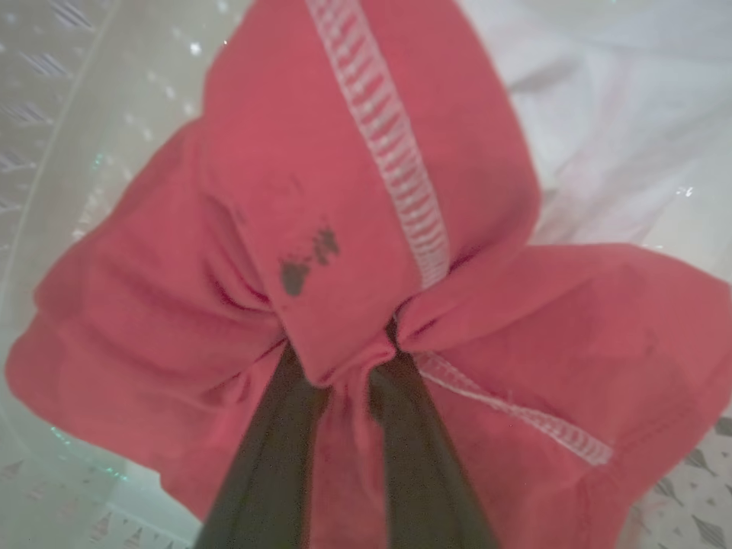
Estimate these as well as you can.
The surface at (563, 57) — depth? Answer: 0.095 metres
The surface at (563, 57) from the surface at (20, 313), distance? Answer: 0.167 metres
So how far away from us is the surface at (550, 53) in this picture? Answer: 0.095 metres
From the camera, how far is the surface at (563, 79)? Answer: 0.098 metres
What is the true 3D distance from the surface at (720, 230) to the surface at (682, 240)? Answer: 0.011 metres
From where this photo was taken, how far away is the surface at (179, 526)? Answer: 0.145 metres
